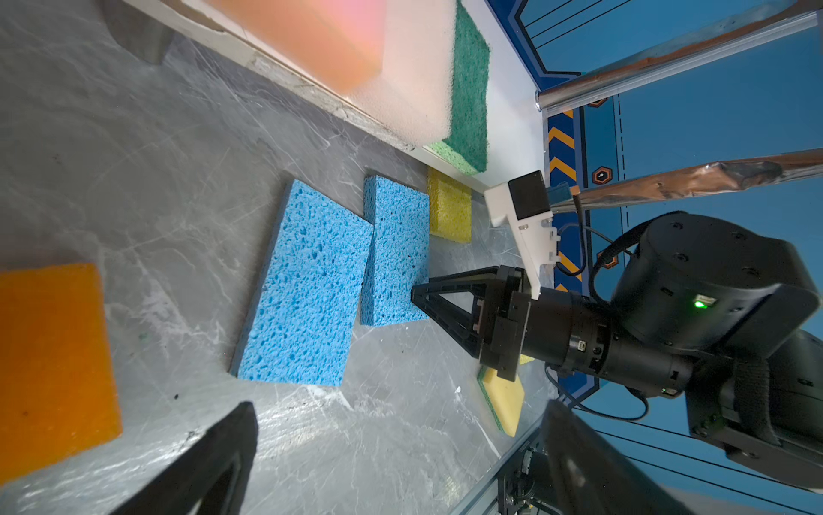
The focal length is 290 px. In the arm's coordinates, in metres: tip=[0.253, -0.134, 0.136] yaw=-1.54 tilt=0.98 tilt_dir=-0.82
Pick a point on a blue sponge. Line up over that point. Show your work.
Blue sponge: at (295, 338)
Spot straight below the gripper: (253, 363)
Gap right in the image ≈ 0.026 m
Gap up in the image ≈ 0.009 m
Image right, in the arm's axes = (cos(yaw), sin(yaw)) = (cos(-1.54), sin(-1.54)) = (0.031, -1.000)
Image up, in the arm's axes = (-sin(yaw), cos(yaw)) = (1.000, 0.031)
Move = gap right × image right + gap up × image up = 0.026 × (0.031, -1.000) + 0.009 × (1.000, 0.031) = (0.010, -0.026) m
Goal = tip + move = (0.253, -0.134) + (0.010, -0.026) = (0.263, -0.160) m
Length of the move = √(0.010² + (-0.026)²) = 0.028 m
Lined up already (within 0.02 m)? 0.028 ≥ 0.02, so no
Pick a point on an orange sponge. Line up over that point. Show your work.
Orange sponge: at (58, 390)
Spot straight below the gripper: (253, 363)
Gap right in the image ≈ -0.073 m
Gap up in the image ≈ 0.003 m
Image right, in the arm's axes = (cos(yaw), sin(yaw)) = (cos(-1.54), sin(-1.54)) = (0.031, -1.000)
Image up, in the arm's axes = (-sin(yaw), cos(yaw)) = (1.000, 0.031)
Move = gap right × image right + gap up × image up = -0.073 × (0.031, -1.000) + 0.003 × (1.000, 0.031) = (0.001, 0.073) m
Goal = tip + move = (0.253, -0.134) + (0.001, 0.073) = (0.254, -0.061) m
Length of the move = √(0.001² + 0.073²) = 0.073 m
Lined up already (within 0.02 m)? 0.073 ≥ 0.02, so no
